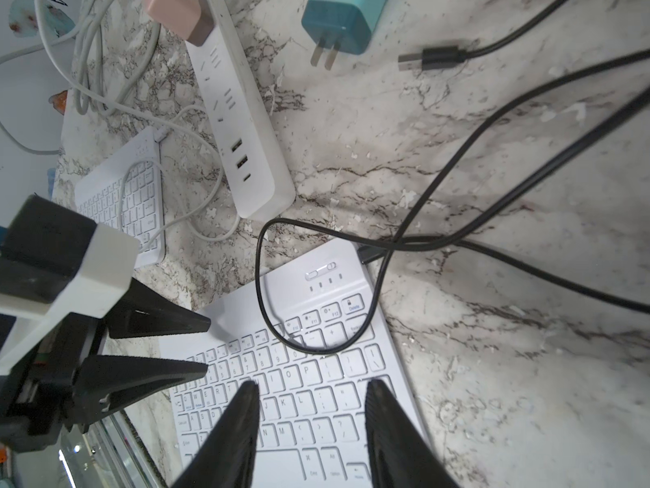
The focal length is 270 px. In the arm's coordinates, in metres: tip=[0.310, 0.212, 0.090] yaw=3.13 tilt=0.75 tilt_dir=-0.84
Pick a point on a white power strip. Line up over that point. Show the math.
White power strip: pixel (246, 139)
Spot straight below the gripper: (379, 341)
Offset right in the image ≈ -0.091 m
Offset up in the image ≈ 0.128 m
Image right, in the arm's axes = (cos(yaw), sin(yaw)) = (cos(3.13), sin(3.13)) = (-1.000, 0.012)
Image up, in the arm's axes = (-sin(yaw), cos(yaw)) = (-0.012, -1.000)
Move = offset right · image right + offset up · image up = -0.091 · (-1.000, 0.012) + 0.128 · (-0.012, -1.000) = (0.089, -0.129) m
Target = tip + move = (0.310, 0.212) + (0.089, -0.129) = (0.399, 0.083) m
Distance to move = √(0.089² + (-0.129)²) = 0.157 m
Lined up before the move (within 0.02 m)? 0.157 ≥ 0.02, so no
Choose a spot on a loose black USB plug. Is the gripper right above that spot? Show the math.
Loose black USB plug: pixel (432, 57)
Spot straight below the gripper: (379, 341)
Offset right in the image ≈ 0.033 m
Offset up in the image ≈ 0.147 m
Image right, in the arm's axes = (cos(yaw), sin(yaw)) = (cos(3.13), sin(3.13)) = (-1.000, 0.012)
Image up, in the arm's axes = (-sin(yaw), cos(yaw)) = (-0.012, -1.000)
Move = offset right · image right + offset up · image up = 0.033 · (-1.000, 0.012) + 0.147 · (-0.012, -1.000) = (-0.035, -0.147) m
Target = tip + move = (0.310, 0.212) + (-0.035, -0.147) = (0.275, 0.065) m
Distance to move = √((-0.035)² + (-0.147)²) = 0.151 m
Lined up (within 0.02 m)? 0.151 ≥ 0.02, so no
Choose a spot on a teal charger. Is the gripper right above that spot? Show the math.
Teal charger: pixel (339, 25)
Spot straight below the gripper: (379, 341)
Offset right in the image ≈ -0.014 m
Offset up in the image ≈ 0.174 m
Image right, in the arm's axes = (cos(yaw), sin(yaw)) = (cos(3.13), sin(3.13)) = (-1.000, 0.012)
Image up, in the arm's axes = (-sin(yaw), cos(yaw)) = (-0.012, -1.000)
Move = offset right · image right + offset up · image up = -0.014 · (-1.000, 0.012) + 0.174 · (-0.012, -1.000) = (0.012, -0.174) m
Target = tip + move = (0.310, 0.212) + (0.012, -0.174) = (0.322, 0.038) m
Distance to move = √(0.012² + (-0.174)²) = 0.174 m
Lined up (within 0.02 m)? 0.174 ≥ 0.02, so no
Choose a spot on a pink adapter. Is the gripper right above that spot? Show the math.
Pink adapter: pixel (183, 17)
Spot straight below the gripper: (379, 341)
Offset right in the image ≈ -0.136 m
Offset up in the image ≈ 0.217 m
Image right, in the arm's axes = (cos(yaw), sin(yaw)) = (cos(3.13), sin(3.13)) = (-1.000, 0.012)
Image up, in the arm's axes = (-sin(yaw), cos(yaw)) = (-0.012, -1.000)
Move = offset right · image right + offset up · image up = -0.136 · (-1.000, 0.012) + 0.217 · (-0.012, -1.000) = (0.133, -0.219) m
Target = tip + move = (0.310, 0.212) + (0.133, -0.219) = (0.443, -0.007) m
Distance to move = √(0.133² + (-0.219)²) = 0.256 m
Lined up (within 0.02 m)? 0.256 ≥ 0.02, so no
